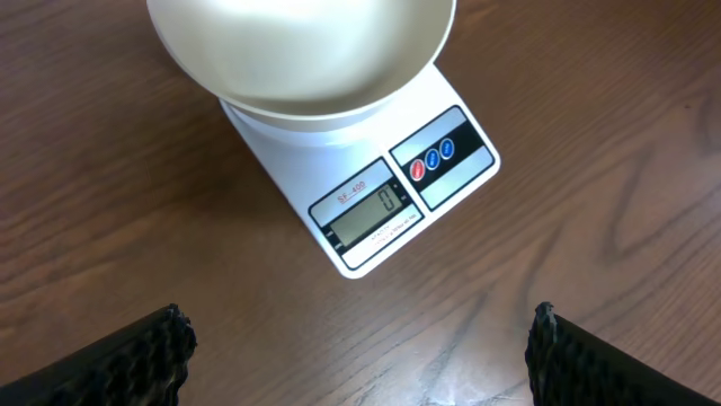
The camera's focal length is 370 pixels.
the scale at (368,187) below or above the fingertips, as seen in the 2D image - above
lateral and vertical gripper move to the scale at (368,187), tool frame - 0.5 centimeters to the right, 3.4 centimeters down
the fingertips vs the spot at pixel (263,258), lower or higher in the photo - lower
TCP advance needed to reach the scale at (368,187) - 17.1 centimeters
